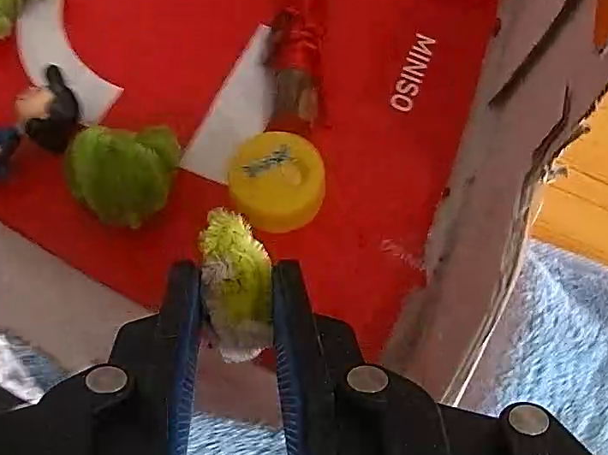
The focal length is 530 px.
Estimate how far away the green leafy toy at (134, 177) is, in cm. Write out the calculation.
Real size ≈ 3.2 cm
Opposite edges: (66, 176), (172, 178)
Size in pixels = √((172 - 66)² + (178 - 176)²) = 106 px
Distance = focal length × real size / size in pixels = 530 × 3.2 / 106 = 16.0 cm
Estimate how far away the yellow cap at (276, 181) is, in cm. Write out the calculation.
Real size ≈ 3.1 cm
Opposite edges: (276, 131), (276, 232)
Size in pixels = 232 - 131 = 101 px
Distance = focal length × real size / size in pixels = 530 × 3.1 / 101 = 16.3 cm
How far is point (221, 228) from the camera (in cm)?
12.6
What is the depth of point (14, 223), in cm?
16.9
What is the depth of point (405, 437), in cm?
6.4
